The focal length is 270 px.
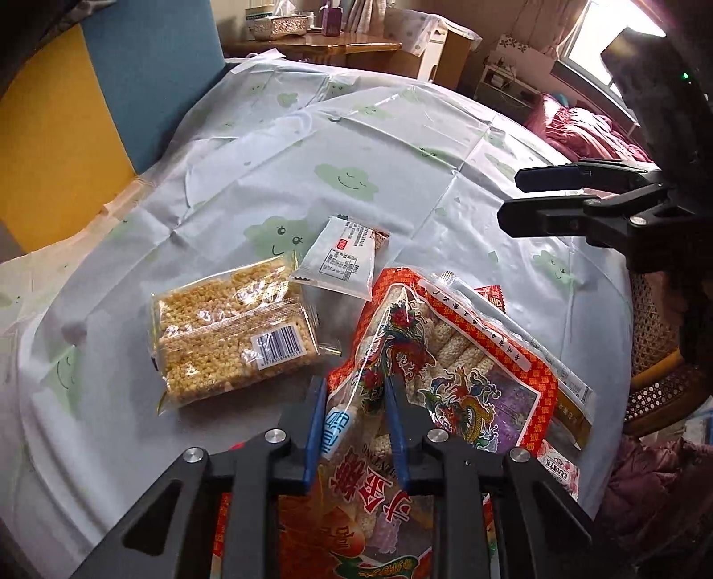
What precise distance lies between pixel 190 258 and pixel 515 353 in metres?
0.242

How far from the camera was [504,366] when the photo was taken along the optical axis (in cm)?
14.3

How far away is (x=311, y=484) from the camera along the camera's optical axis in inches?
2.58

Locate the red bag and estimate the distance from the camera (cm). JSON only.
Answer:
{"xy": [450, 370], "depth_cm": 14.4}

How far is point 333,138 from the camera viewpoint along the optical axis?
0.285 m

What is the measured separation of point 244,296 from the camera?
0.160 m

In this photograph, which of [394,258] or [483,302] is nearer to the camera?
[483,302]

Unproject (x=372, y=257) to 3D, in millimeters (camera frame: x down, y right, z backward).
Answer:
(-38, 13, -191)

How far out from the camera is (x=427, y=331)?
0.496ft

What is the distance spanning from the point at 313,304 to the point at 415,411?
0.099 meters

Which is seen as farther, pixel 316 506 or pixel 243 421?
pixel 243 421

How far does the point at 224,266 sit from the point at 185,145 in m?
0.572

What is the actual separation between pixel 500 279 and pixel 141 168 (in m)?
0.826

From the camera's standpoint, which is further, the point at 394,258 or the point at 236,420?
the point at 394,258

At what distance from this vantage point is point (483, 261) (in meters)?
0.229

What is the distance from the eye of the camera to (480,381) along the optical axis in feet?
0.459

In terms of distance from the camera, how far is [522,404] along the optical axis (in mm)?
133

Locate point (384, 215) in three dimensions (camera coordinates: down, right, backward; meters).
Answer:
(-0.086, 0.027, -0.236)
